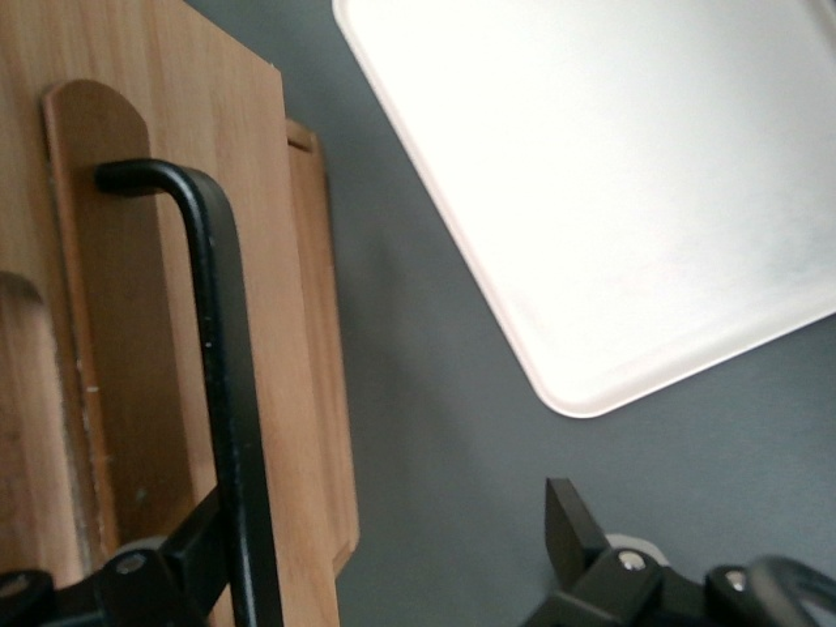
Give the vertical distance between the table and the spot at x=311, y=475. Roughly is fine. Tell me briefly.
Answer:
The spot at x=311, y=475 is 19 cm above the table.
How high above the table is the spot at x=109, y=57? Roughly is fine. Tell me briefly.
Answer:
Relative to the table, the height of the spot at x=109, y=57 is 26 cm.
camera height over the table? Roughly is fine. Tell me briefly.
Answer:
The camera is 39 cm above the table.
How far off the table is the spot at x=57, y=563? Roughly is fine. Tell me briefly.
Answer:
The spot at x=57, y=563 is 29 cm above the table.
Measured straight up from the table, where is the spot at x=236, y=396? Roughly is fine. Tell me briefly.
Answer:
The spot at x=236, y=396 is 28 cm above the table.
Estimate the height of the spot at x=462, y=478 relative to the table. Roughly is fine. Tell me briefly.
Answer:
The spot at x=462, y=478 is 0 cm above the table.
